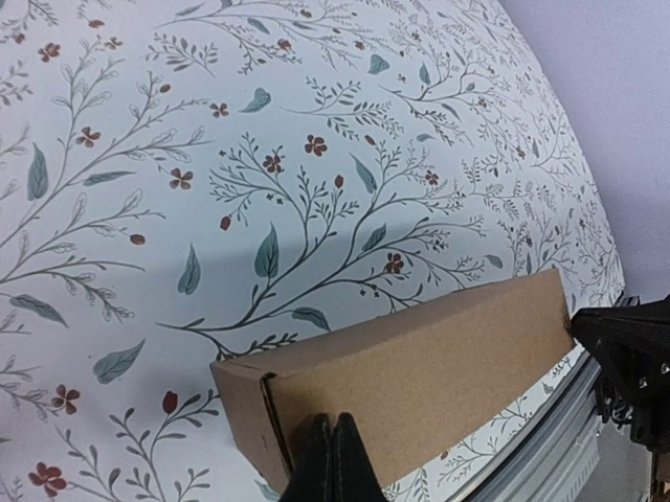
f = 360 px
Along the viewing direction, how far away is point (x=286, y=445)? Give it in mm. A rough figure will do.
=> 91mm
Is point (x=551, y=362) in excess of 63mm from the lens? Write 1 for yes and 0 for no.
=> 1
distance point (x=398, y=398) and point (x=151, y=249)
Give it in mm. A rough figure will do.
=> 139mm
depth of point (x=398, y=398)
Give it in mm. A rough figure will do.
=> 108mm
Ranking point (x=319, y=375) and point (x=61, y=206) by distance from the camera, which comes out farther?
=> point (x=61, y=206)
